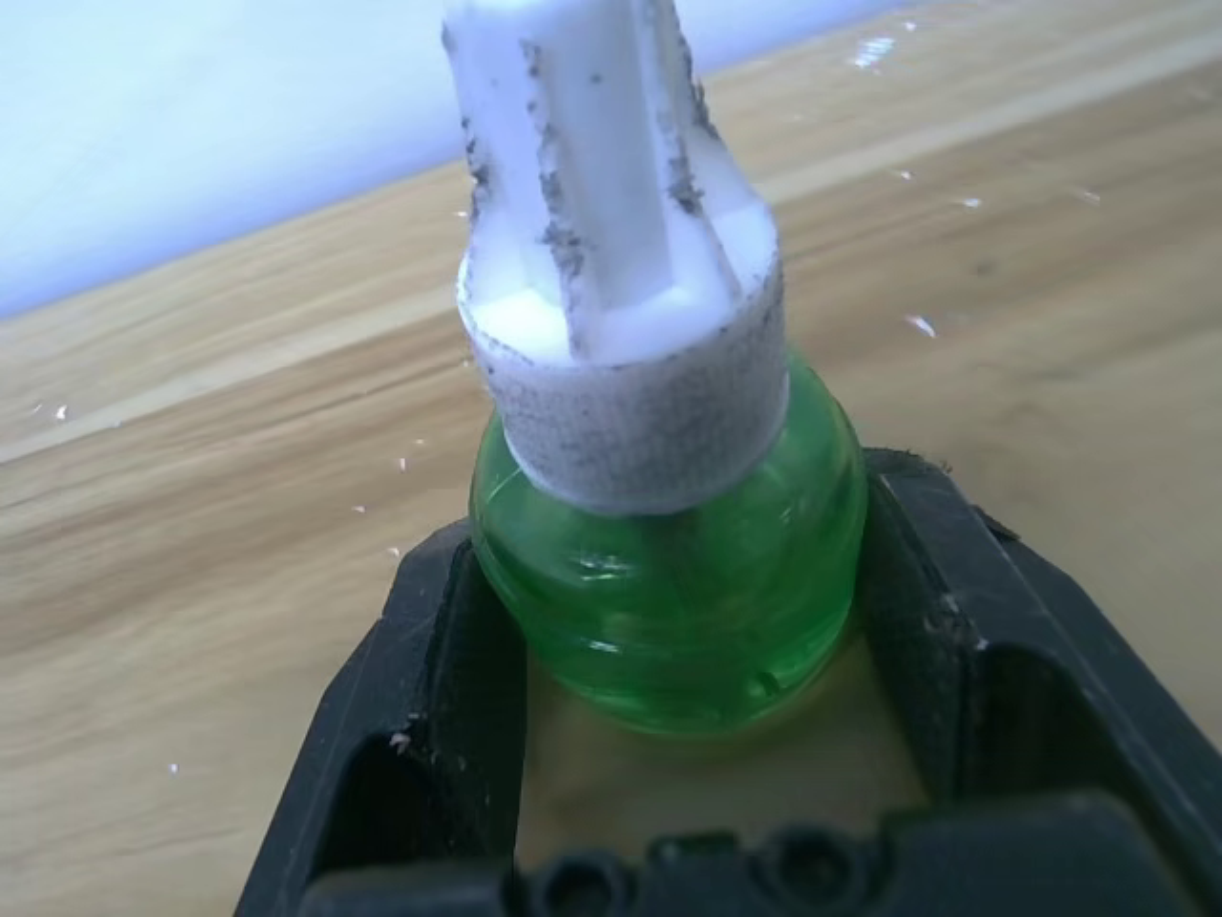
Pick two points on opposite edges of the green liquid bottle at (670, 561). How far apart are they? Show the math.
Actual size ≈ 3.7 cm
Endpoints: (500, 596), (861, 522)
Apparent size = √((861 − 500)² + (596 − 522)²) = 369 px
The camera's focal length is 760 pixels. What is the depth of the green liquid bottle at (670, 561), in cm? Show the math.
Depth = focal length × actual size / apparent size = 760 × 3.7 / 369 = 7.6 cm
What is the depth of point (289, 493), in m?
0.137
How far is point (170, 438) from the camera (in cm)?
15.9
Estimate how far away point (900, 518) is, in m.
0.073
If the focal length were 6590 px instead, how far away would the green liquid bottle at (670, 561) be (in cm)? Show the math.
Depth = focal length × actual size / apparent size = 6590 × 3.7 / 369 = 66.1 cm
